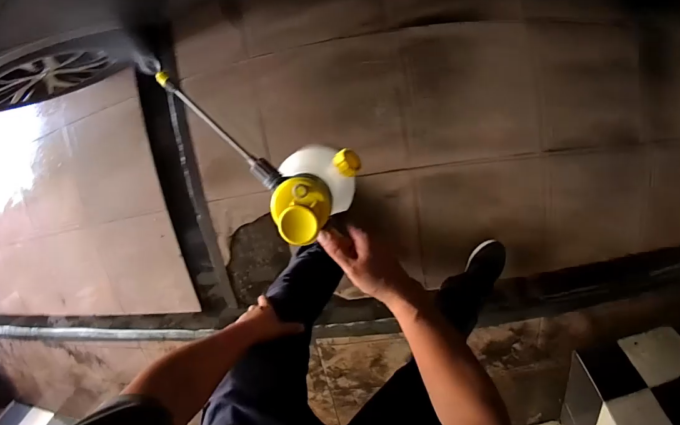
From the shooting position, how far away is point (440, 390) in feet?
1.359

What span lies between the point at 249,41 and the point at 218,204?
491mm

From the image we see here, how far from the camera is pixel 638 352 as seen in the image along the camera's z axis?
992 mm

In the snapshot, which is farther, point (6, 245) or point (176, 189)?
point (6, 245)

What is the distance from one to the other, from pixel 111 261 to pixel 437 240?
1142 mm

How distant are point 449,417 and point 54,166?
1.484 meters

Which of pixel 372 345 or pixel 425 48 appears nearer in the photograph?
pixel 425 48

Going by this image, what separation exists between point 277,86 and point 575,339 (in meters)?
1.307

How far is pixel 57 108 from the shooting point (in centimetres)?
107.7

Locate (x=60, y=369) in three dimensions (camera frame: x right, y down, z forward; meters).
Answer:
(-1.364, 0.744, 1.386)

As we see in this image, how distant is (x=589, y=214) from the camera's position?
1012 mm

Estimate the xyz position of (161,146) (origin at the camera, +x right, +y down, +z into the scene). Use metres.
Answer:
(-0.552, -0.206, 1.089)

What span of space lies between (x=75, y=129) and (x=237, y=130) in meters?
0.633

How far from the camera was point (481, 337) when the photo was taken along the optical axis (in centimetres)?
116.3

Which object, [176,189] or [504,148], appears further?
[176,189]

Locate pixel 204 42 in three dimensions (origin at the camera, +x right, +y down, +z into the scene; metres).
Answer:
(-0.393, -0.493, 0.989)

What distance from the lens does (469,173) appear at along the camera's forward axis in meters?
1.036

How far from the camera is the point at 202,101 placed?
104.9 cm

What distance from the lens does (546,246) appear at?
3.647ft

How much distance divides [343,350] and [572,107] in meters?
1.051

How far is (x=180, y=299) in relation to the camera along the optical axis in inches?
48.21
